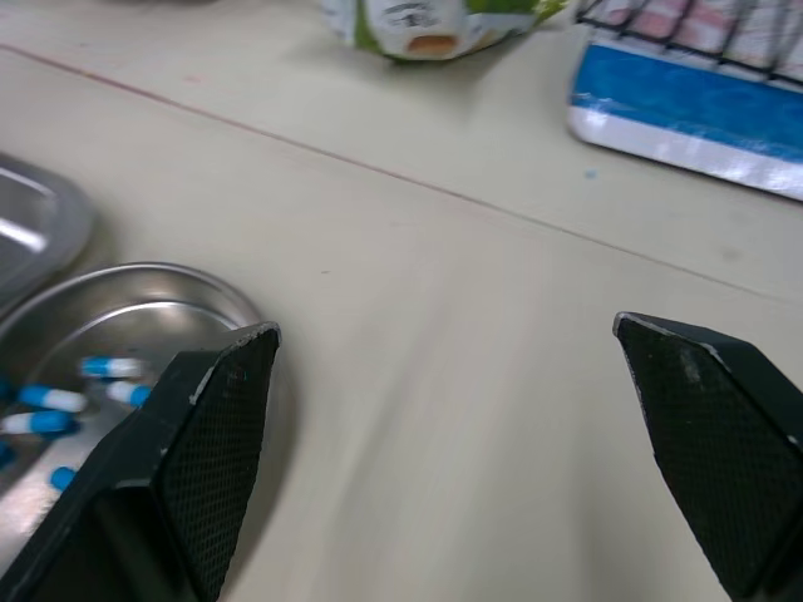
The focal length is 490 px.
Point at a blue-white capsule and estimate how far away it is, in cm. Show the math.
Pixel: (93, 366)
Opposite edges: (80, 368), (143, 368)
Size in pixels = 143 - 80 = 63 px
Actual size ≈ 2.2 cm
Depth = focal length * actual size / size in pixels = 490 * 2.2 / 63 = 17.1 cm
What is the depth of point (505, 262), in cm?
23.6
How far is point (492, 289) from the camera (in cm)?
22.4
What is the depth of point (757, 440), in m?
0.06
